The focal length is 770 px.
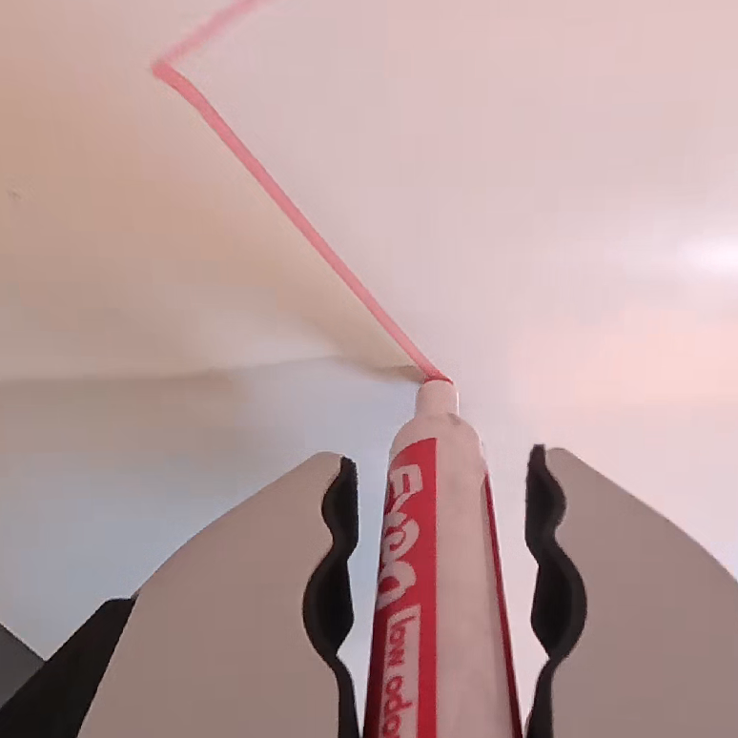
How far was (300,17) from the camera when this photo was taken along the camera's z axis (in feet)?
0.477

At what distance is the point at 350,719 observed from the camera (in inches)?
2.88

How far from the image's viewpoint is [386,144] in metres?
0.150

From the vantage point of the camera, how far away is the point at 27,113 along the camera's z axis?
0.147 metres
